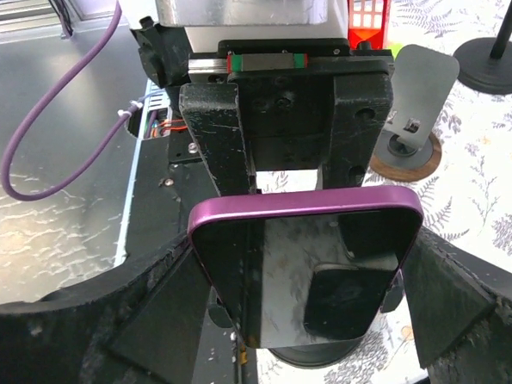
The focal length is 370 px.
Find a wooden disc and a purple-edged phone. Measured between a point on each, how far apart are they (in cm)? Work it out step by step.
Wooden disc: pixel (400, 175), depth ≈ 43.3 cm
Purple-edged phone: pixel (301, 250), depth ≈ 12.1 cm
Gap across the image ≈ 11.3 cm
Depth gap = 43.3 − 12.1 = 31.2 cm
Total distance = √(gap across the image² + depth gap²) = √(11.3² + 31.2²) = 33.2 cm
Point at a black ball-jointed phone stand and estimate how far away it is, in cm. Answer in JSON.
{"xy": [496, 61], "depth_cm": 51.7}
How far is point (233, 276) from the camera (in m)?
0.130
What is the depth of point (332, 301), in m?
0.152
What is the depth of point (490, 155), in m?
0.447
